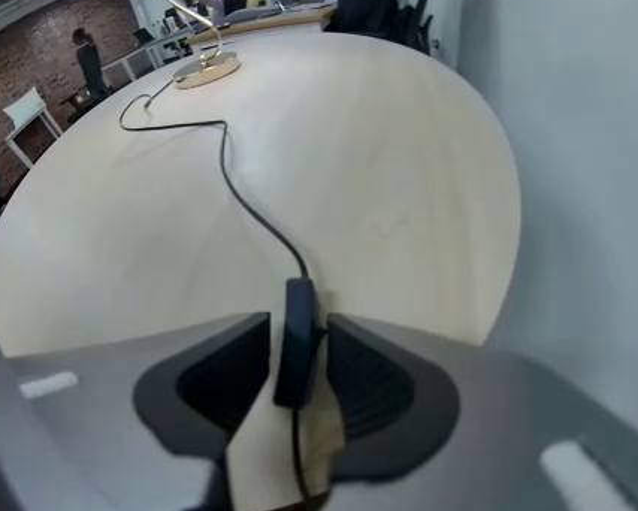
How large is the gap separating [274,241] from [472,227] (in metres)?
0.142

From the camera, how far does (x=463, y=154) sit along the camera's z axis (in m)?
0.181

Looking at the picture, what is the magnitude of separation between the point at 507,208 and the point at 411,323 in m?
0.125

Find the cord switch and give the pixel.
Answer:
(298,354)

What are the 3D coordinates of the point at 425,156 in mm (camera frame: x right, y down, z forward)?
(99, -87, 183)

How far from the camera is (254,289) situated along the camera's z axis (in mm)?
140

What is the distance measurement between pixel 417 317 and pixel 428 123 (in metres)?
0.203

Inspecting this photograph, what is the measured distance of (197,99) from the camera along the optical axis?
0.292 meters

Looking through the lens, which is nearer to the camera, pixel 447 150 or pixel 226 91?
pixel 447 150

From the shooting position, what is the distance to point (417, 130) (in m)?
0.201

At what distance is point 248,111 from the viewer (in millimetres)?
247

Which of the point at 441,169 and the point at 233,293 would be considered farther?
the point at 441,169

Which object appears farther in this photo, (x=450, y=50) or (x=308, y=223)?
(x=450, y=50)

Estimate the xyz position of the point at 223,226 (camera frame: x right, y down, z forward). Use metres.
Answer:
(-0.073, -0.021, 0.163)

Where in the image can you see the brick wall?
[11, 73]

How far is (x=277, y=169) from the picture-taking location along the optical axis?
0.188 m

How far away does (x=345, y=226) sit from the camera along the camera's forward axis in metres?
0.156

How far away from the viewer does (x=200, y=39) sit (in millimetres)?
725

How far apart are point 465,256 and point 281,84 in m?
0.336
